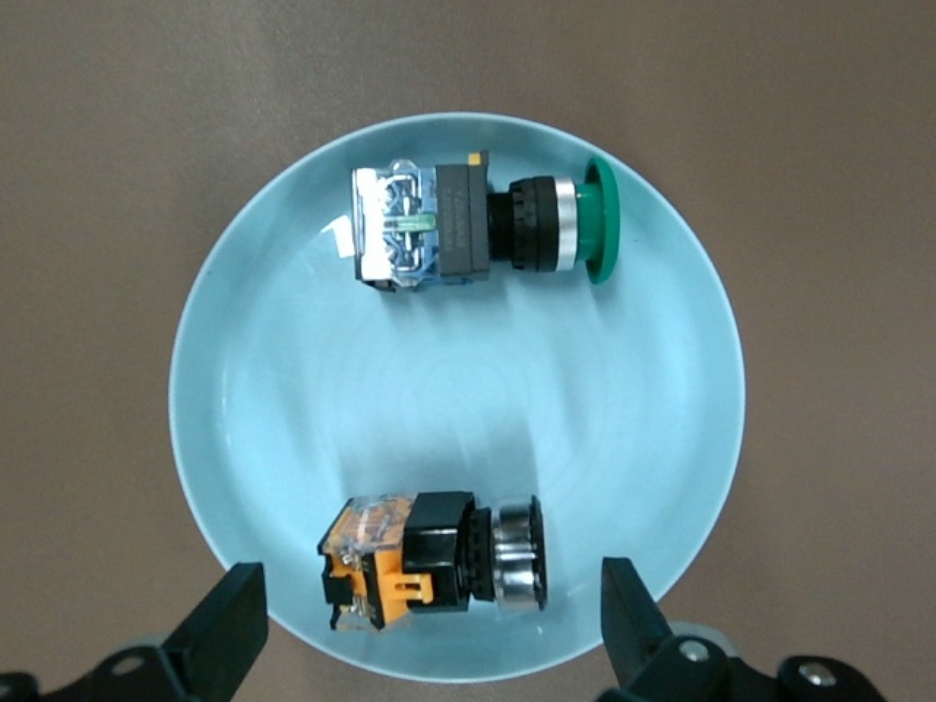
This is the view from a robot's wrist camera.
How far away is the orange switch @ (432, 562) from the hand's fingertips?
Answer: About 0.003 metres straight-line.
